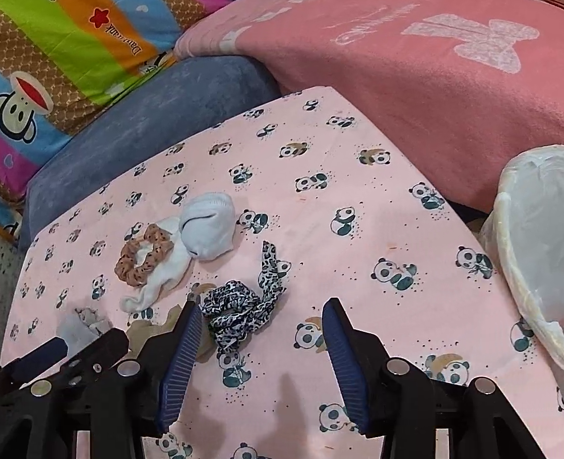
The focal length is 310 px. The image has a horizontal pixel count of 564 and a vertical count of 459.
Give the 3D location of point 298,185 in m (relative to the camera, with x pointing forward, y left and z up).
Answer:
(0.326, -0.018, 0.047)

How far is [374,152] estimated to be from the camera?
1.058 feet

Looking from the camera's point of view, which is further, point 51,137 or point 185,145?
point 51,137

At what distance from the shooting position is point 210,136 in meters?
0.454

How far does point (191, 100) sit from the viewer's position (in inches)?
25.89

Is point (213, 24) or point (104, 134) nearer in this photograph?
point (104, 134)

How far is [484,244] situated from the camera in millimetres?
233

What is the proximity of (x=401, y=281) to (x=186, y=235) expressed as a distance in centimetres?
19.0

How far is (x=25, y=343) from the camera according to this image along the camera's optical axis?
0.315m

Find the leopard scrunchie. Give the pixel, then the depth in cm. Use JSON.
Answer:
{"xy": [240, 304], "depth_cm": 23.5}

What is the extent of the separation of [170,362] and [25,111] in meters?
0.969

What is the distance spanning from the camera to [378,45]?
406 millimetres

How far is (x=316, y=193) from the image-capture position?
1.018ft

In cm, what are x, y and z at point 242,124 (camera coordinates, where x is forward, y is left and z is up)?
(44.7, 5.8, 15.9)

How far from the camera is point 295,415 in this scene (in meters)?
0.188

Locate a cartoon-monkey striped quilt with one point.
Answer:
[12, 26]

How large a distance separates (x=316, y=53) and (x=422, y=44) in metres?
0.204

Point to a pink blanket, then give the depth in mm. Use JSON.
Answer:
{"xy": [433, 100], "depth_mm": 379}

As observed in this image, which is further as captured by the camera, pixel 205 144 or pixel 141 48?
pixel 141 48

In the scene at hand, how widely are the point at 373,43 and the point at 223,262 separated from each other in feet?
1.335
